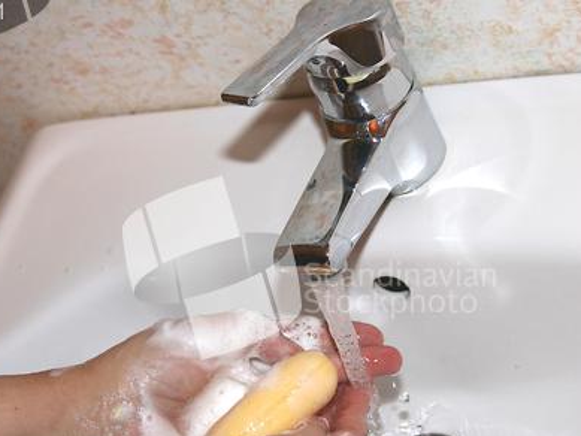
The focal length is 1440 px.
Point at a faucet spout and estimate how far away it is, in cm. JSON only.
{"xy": [360, 185], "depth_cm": 69.5}
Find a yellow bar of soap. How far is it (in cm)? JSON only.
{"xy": [274, 405], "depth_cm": 69.4}
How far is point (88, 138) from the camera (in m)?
0.83
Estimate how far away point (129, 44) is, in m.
0.79
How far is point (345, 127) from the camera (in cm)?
70.1
